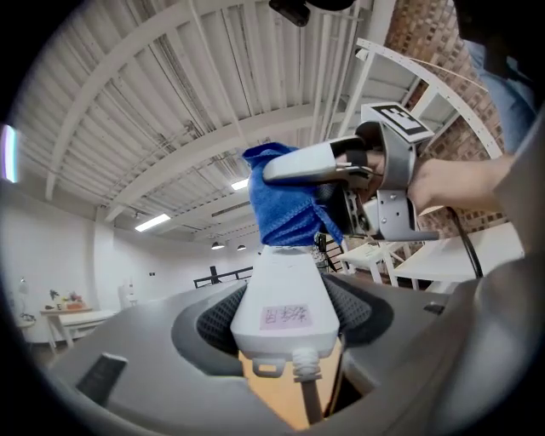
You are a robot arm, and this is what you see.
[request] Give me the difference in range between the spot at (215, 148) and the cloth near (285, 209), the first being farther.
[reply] From the camera, the spot at (215, 148) is more distant than the cloth near (285, 209) by 1.4 m.
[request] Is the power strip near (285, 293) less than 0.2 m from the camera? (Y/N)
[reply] Y.
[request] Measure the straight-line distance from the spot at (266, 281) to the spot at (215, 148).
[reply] Going straight from the spot at (266, 281) to the spot at (215, 148) covers 1.9 m.
